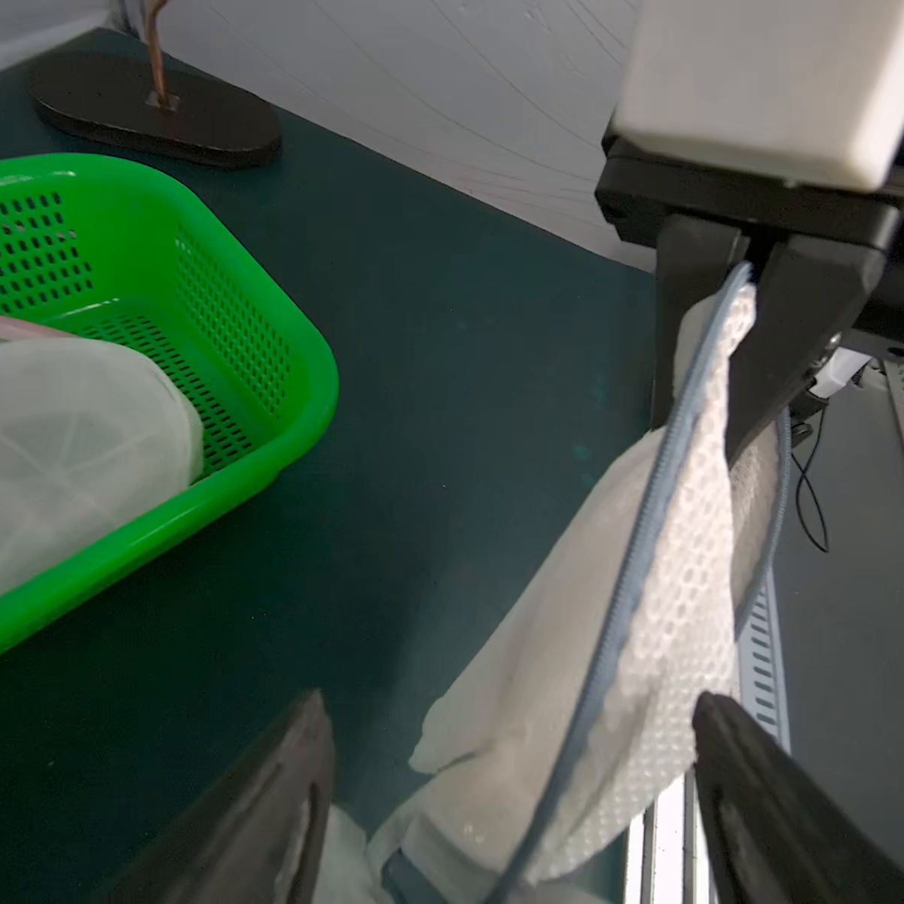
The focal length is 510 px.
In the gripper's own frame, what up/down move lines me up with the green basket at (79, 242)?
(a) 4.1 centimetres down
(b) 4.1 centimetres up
b
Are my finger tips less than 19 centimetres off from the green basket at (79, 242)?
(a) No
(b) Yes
a
